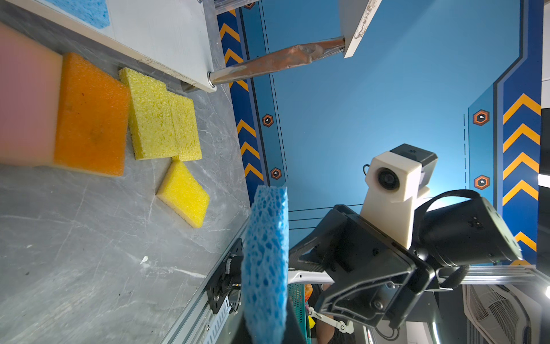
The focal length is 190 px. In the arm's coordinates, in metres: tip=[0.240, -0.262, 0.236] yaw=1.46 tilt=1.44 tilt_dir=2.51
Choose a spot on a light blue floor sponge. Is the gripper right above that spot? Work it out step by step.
Light blue floor sponge: pixel (264, 269)
Where the gripper would land: left of the image
Gap right in the image ≈ -0.027 m (measured parallel to the ground, though from here the point appears right of the landing spot)
Gap up in the image ≈ 0.001 m
Image right, in the arm's axes = (cos(yaw), sin(yaw)) = (cos(1.46), sin(1.46)) = (0.111, 0.994)
Image up, in the arm's axes = (-sin(yaw), cos(yaw)) = (-0.994, 0.111)
Move = gap right × image right + gap up × image up = -0.027 × (0.111, 0.994) + 0.001 × (-0.994, 0.111) = (-0.004, -0.027) m
Goal = tip + move = (0.240, -0.262) + (-0.004, -0.027) = (0.236, -0.289) m
Length of the move = √((-0.004)² + (-0.027)²) = 0.027 m
Lined up (within 0.02 m)? 0.027 ≥ 0.02, so no
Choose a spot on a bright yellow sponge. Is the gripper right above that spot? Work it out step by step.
Bright yellow sponge: pixel (182, 108)
Where the gripper would land: left of the image
Gap right in the image ≈ 0.105 m
Gap up in the image ≈ 0.293 m
Image right, in the arm's axes = (cos(yaw), sin(yaw)) = (cos(1.46), sin(1.46)) = (0.111, 0.994)
Image up, in the arm's axes = (-sin(yaw), cos(yaw)) = (-0.994, 0.111)
Move = gap right × image right + gap up × image up = 0.105 × (0.111, 0.994) + 0.293 × (-0.994, 0.111) = (-0.280, 0.137) m
Goal = tip + move = (0.240, -0.262) + (-0.280, 0.137) = (-0.040, -0.125) m
Length of the move = √((-0.280)² + 0.137²) = 0.312 m
Lined up (within 0.02 m)? 0.312 ≥ 0.02, so no
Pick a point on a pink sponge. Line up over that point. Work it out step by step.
Pink sponge: pixel (43, 81)
Where the gripper would land: left of the image
Gap right in the image ≈ -0.053 m (measured parallel to the ground, though from here the point appears right of the landing spot)
Gap up in the image ≈ 0.146 m
Image right, in the arm's axes = (cos(yaw), sin(yaw)) = (cos(1.46), sin(1.46)) = (0.111, 0.994)
Image up, in the arm's axes = (-sin(yaw), cos(yaw)) = (-0.994, 0.111)
Move = gap right × image right + gap up × image up = -0.053 × (0.111, 0.994) + 0.146 × (-0.994, 0.111) = (-0.151, -0.036) m
Goal = tip + move = (0.240, -0.262) + (-0.151, -0.036) = (0.089, -0.298) m
Length of the move = √((-0.151)² + (-0.036)²) = 0.155 m
Lined up before moving (within 0.02 m)? 0.155 ≥ 0.02, so no
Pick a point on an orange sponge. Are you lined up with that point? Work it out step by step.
Orange sponge: pixel (94, 98)
Where the gripper would land: left of the image
Gap right in the image ≈ -0.014 m (measured parallel to the ground, though from here the point appears right of the landing spot)
Gap up in the image ≈ 0.175 m
Image right, in the arm's axes = (cos(yaw), sin(yaw)) = (cos(1.46), sin(1.46)) = (0.111, 0.994)
Image up, in the arm's axes = (-sin(yaw), cos(yaw)) = (-0.994, 0.111)
Move = gap right × image right + gap up × image up = -0.014 × (0.111, 0.994) + 0.175 × (-0.994, 0.111) = (-0.176, 0.006) m
Goal = tip + move = (0.240, -0.262) + (-0.176, 0.006) = (0.064, -0.256) m
Length of the move = √((-0.176)² + 0.006²) = 0.176 m
Lined up (within 0.02 m)? 0.176 ≥ 0.02, so no
